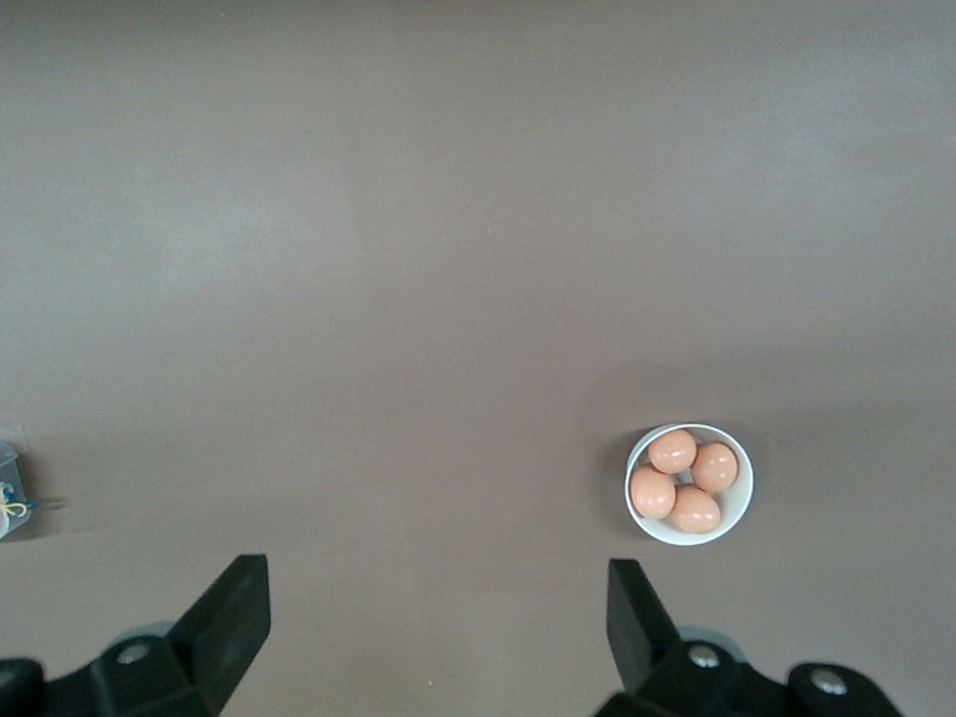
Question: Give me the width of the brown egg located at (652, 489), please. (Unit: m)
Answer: 0.039

